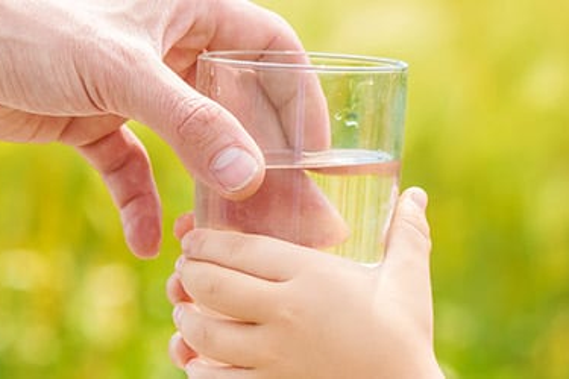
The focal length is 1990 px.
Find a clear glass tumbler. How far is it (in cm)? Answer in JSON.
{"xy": [313, 146], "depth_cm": 69.2}
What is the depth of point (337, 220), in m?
0.69
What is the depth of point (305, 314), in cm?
70.9
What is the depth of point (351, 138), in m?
0.69
